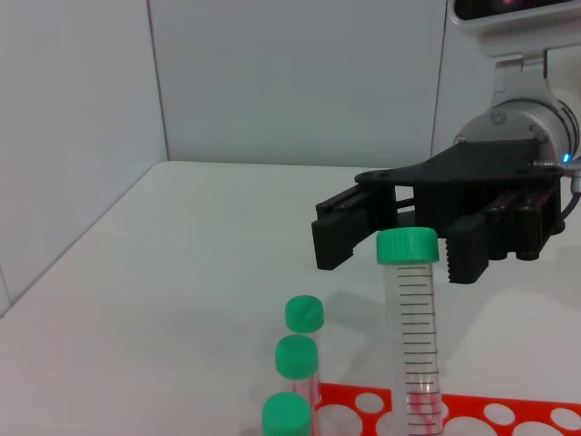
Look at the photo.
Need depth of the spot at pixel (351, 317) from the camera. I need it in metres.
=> ~0.470 metres
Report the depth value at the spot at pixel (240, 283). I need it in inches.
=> ~20.3 inches
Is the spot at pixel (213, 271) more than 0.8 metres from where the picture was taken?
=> no
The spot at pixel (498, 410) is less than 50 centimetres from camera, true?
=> yes
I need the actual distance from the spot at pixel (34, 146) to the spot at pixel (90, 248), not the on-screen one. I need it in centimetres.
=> ~12.0 centimetres
